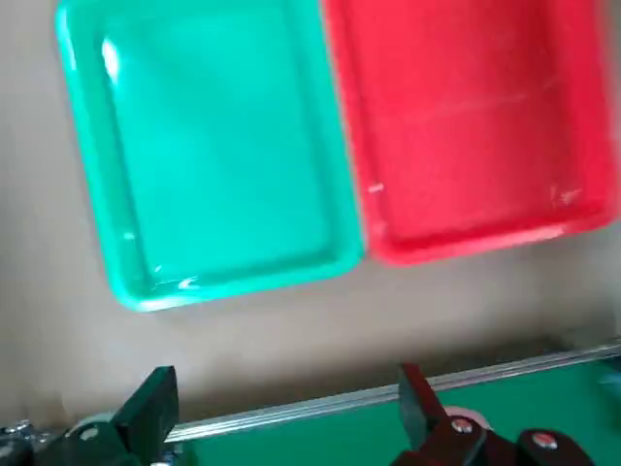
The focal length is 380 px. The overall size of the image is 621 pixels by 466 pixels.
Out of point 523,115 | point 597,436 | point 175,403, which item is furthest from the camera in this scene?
point 523,115

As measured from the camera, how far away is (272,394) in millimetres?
413

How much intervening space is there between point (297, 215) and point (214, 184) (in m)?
0.10

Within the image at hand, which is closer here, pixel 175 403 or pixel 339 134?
pixel 175 403

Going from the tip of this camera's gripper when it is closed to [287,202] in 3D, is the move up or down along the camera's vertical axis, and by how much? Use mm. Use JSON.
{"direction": "up", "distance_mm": 89}

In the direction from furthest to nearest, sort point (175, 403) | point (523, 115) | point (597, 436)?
point (523, 115) > point (597, 436) > point (175, 403)

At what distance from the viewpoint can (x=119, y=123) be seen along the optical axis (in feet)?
1.33

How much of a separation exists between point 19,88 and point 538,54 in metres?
0.56

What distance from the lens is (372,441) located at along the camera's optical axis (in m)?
0.34

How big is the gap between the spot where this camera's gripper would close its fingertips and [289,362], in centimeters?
27.1

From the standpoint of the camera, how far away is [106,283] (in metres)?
0.41

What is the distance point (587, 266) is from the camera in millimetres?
403

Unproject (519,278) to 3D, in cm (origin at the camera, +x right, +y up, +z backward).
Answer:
(22.5, -4.7, -40.5)

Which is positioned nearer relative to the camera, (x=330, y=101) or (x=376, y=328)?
(x=330, y=101)

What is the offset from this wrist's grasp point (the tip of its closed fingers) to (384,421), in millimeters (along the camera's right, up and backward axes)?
(75, -116, -186)

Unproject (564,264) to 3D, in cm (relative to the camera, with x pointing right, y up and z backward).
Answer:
(27.3, -3.2, -40.4)

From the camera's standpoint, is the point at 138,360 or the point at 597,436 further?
the point at 138,360

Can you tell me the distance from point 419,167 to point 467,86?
9.9 cm

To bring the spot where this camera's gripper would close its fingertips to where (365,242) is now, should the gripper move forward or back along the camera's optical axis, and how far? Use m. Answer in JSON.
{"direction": "forward", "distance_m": 0.223}

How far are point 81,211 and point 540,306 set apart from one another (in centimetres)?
51.3

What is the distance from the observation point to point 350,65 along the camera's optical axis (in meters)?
0.40

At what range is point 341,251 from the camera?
1.259ft

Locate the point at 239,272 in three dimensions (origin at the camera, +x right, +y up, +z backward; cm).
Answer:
(-7.8, -4.0, -40.3)

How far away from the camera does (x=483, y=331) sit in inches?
16.03

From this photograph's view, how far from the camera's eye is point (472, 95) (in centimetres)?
39.7

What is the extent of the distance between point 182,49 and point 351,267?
293 mm

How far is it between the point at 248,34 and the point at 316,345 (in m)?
0.34
